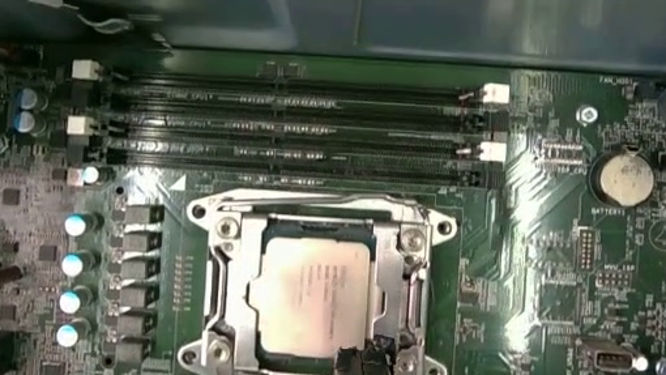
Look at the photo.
For my lab report, what is the width of the round silver battery seen at column 627, row 178? Around 2.3 cm across.
depth of the cpu seen at column 310, row 290 Close to 19.2 cm.
